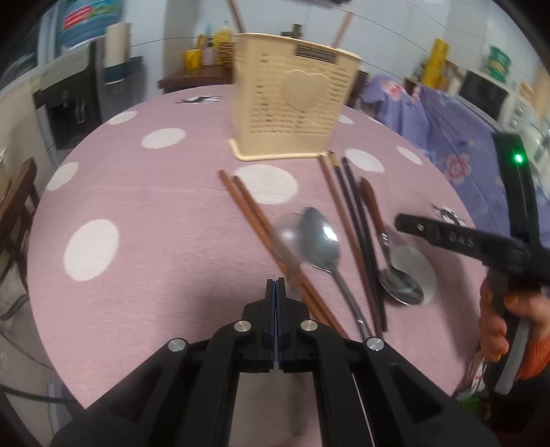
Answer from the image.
In camera coordinates, the surface at x=146, y=286 has a depth of 13 cm.
The estimated depth of the surface at x=403, y=113 from the camera is 65 cm.
The surface at x=250, y=55 sits 15 cm from the camera.
A string stretched from the surface at x=146, y=286 to the surface at x=370, y=132 would measure 50 cm.
The surface at x=403, y=113 lies at a distance from the surface at x=149, y=73 of about 107 cm.
In the real scene, the surface at x=299, y=218 and the surface at x=412, y=145 are separated by 48 cm, point to point.
The surface at x=149, y=73 is more remote from the camera than the surface at x=412, y=145 by 13 cm.
Of the surface at x=299, y=218 and the surface at x=370, y=132, the shallower in depth is the surface at x=299, y=218.
